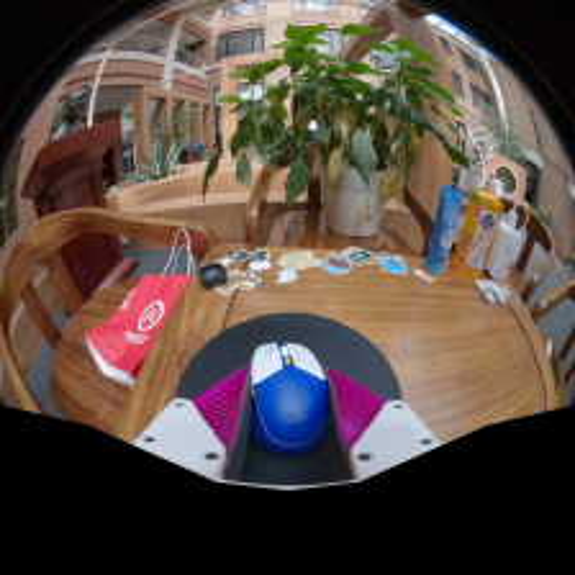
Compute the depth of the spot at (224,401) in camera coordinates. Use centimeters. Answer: 10.6
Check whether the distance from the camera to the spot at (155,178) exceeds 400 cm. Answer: No.
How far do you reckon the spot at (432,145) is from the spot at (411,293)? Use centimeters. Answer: 136.5
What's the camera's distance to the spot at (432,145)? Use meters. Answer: 0.982
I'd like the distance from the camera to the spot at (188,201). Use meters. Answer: 1.411
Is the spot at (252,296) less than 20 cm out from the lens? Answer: No.
